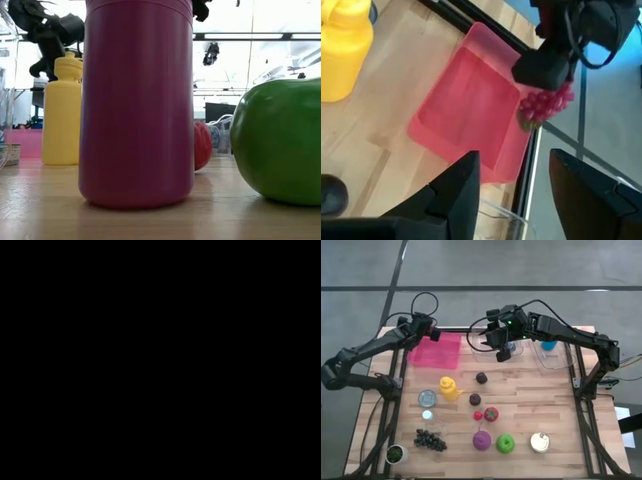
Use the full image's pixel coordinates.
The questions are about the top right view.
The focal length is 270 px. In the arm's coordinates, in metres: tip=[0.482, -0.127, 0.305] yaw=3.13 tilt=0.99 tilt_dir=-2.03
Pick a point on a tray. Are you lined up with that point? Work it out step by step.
Tray: pixel (472, 116)
Spot straight below the gripper: (368, 231)
Offset right in the image ~ 0.140 m
Offset up in the image ~ 0.209 m
Image right, in the arm's axes = (cos(yaw), sin(yaw)) = (cos(3.13), sin(3.13)) = (-1.000, 0.012)
Image up, in the arm's axes = (-sin(yaw), cos(yaw)) = (-0.012, -1.000)
Move = offset right * image right + offset up * image up = 0.140 * (-1.000, 0.012) + 0.209 * (-0.012, -1.000) = (-0.143, -0.207) m
Goal = tip + move = (0.482, -0.127) + (-0.143, -0.207) = (0.339, -0.334) m
Distance to move = sqrt((-0.143)**2 + (-0.207)**2) = 0.252 m
Lined up (within 0.02 m)? 0.252 >= 0.02, so no
